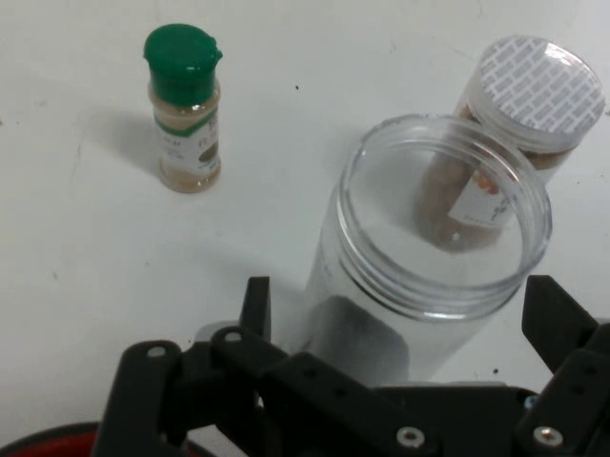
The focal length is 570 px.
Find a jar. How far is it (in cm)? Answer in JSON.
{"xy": [183, 54], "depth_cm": 28.7}
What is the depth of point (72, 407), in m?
0.29
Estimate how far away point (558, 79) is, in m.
0.29
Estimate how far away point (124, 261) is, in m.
0.34
